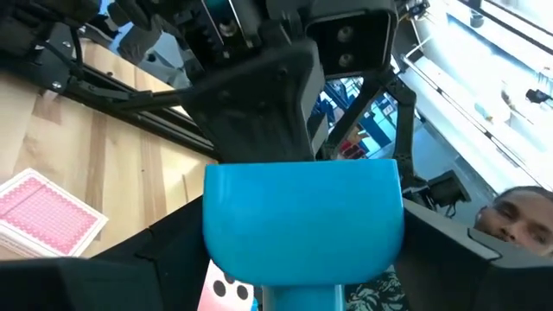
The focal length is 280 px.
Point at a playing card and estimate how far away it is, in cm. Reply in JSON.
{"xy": [47, 212], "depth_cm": 26.7}
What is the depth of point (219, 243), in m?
0.083
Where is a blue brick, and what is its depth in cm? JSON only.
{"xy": [302, 219], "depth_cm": 8.3}
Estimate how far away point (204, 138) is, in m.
0.590
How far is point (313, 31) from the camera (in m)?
0.152
